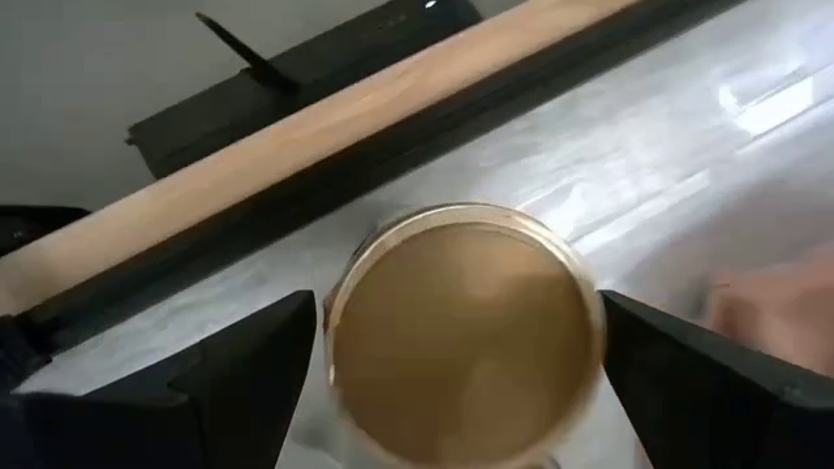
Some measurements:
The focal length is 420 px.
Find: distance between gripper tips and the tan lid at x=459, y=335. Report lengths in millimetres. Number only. 15
